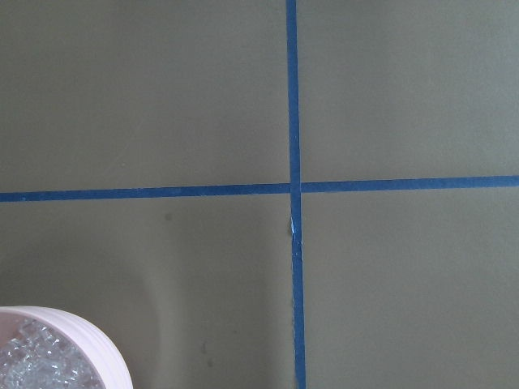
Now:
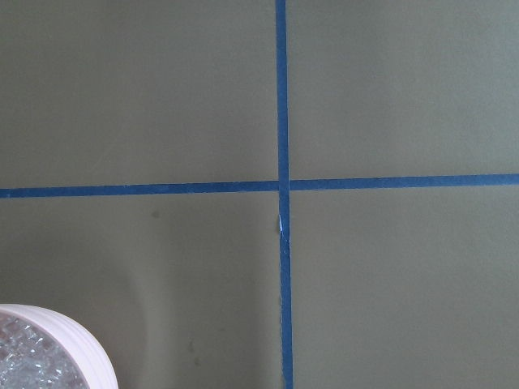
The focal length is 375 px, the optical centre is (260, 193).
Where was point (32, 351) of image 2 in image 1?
[49, 352]
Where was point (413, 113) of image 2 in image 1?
[425, 114]
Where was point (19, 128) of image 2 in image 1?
[34, 132]
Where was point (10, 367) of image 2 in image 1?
[28, 368]
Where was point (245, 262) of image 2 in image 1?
[257, 264]
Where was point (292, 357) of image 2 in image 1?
[304, 359]
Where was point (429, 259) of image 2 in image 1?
[442, 261]
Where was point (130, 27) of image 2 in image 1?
[142, 32]
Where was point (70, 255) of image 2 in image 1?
[84, 257]
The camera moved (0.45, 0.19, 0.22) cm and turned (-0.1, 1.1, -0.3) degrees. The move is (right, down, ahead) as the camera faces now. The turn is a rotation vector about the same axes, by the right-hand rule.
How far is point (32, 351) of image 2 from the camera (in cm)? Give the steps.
In image 1: (49, 352)
Lens distortion: small
Without the rotation = (49, 352) rotated by (0.1, -1.1, 0.3) degrees = (39, 352)
Shift in x = 39 - 32 = 7 px, too small to triangulate
Estimated depth ≈ 33.6 cm
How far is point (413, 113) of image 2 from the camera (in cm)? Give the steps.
In image 1: (425, 114)
Lens distortion: small
Without the rotation = (425, 114) rotated by (0.1, -1.1, 0.3) degrees = (417, 115)
Shift in x = 417 - 413 = 4 px, too small to triangulate
Estimated depth ≈ 36.1 cm
